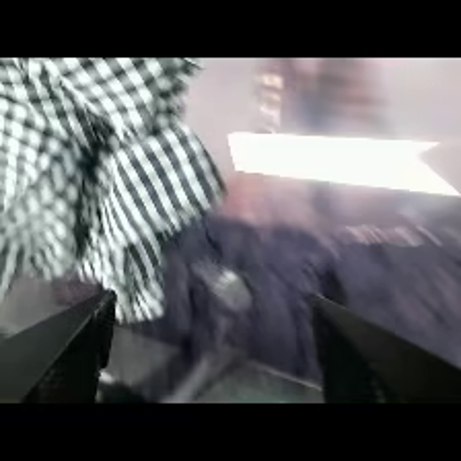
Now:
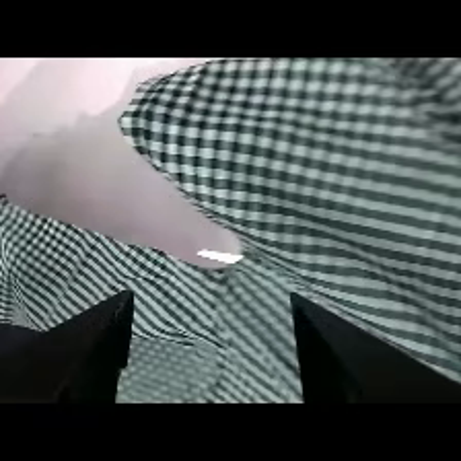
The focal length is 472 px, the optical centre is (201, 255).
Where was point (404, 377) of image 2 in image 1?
on the gripper
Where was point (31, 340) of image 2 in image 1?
on the gripper
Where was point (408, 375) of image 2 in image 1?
on the gripper
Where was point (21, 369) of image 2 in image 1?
on the gripper
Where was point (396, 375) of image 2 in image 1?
on the gripper
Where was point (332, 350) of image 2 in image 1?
on the gripper
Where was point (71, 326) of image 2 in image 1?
on the gripper
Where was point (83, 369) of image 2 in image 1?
on the gripper
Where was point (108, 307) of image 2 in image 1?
on the gripper
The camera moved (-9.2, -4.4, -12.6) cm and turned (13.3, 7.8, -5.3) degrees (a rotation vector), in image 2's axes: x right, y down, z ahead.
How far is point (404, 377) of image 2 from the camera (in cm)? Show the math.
Same point in image 1: it moves with the camera, so can't triangulate
Depth ≈ 9.6 cm
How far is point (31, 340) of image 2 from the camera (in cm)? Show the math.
Same point in image 1: it moves with the camera, so can't triangulate
Depth ≈ 10.6 cm
